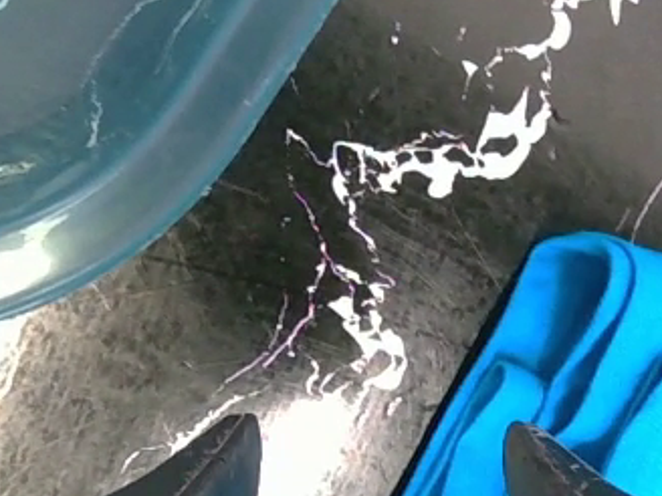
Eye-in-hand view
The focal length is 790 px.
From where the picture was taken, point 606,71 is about 229 millimeters away.
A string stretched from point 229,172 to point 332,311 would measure 47 millimeters.
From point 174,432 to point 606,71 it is 160 millimeters.
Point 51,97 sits 207 millimeters from the camera.
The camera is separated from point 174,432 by 217 millimeters.
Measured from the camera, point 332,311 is 222 millimeters away.
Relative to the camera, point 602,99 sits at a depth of 230 millimeters.
